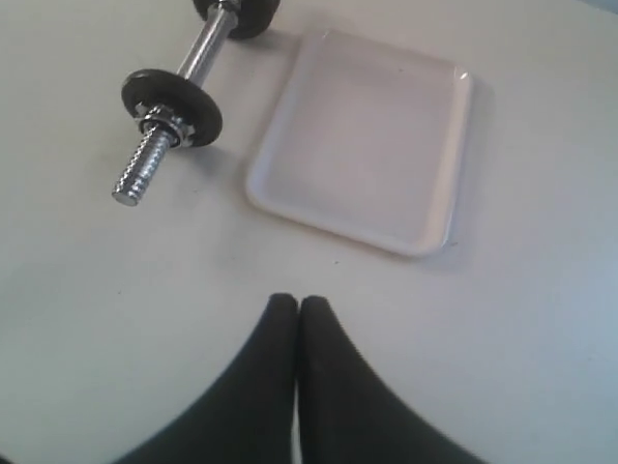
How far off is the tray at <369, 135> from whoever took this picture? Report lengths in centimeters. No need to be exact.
around 54 centimeters

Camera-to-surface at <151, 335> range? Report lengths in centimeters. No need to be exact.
around 43 centimeters

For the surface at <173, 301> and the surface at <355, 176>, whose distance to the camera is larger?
the surface at <355, 176>

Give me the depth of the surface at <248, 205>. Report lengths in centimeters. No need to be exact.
around 50 centimeters

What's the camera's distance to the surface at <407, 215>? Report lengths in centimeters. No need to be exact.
around 50 centimeters

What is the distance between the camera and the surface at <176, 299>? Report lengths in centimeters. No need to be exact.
around 45 centimeters

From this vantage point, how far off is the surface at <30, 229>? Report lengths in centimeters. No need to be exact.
around 47 centimeters

